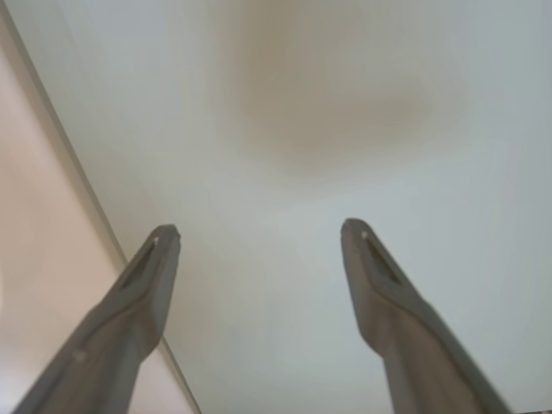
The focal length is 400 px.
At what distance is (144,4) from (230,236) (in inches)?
6.06

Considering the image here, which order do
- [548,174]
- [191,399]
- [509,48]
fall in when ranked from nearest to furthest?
[509,48], [548,174], [191,399]

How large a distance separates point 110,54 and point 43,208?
121 mm

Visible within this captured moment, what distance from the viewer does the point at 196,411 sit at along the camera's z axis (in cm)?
43.0

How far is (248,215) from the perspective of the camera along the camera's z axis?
26.3cm

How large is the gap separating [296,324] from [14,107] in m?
0.256

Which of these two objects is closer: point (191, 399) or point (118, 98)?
point (118, 98)

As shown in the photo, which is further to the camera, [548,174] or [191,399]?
[191,399]

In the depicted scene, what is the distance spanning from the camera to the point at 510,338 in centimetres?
35.6

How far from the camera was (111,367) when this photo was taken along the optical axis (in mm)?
72

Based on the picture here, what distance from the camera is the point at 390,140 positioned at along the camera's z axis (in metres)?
0.233

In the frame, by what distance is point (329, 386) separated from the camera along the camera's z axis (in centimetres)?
39.5

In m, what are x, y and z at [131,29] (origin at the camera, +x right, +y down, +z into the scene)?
(-0.073, -0.089, 0.188)

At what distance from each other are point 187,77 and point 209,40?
23 millimetres

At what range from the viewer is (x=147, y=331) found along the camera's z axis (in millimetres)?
85

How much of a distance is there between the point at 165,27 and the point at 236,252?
0.513 ft

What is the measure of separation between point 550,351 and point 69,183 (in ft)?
1.414

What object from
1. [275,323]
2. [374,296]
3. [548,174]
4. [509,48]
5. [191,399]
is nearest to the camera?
[374,296]

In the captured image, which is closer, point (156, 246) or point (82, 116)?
point (156, 246)

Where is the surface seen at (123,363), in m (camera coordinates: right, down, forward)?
(-0.030, 0.030, 0.076)

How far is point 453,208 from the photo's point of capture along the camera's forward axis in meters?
0.266

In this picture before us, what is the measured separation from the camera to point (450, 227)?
275mm

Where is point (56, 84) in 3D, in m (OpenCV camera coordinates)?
(-0.119, -0.066, 0.203)
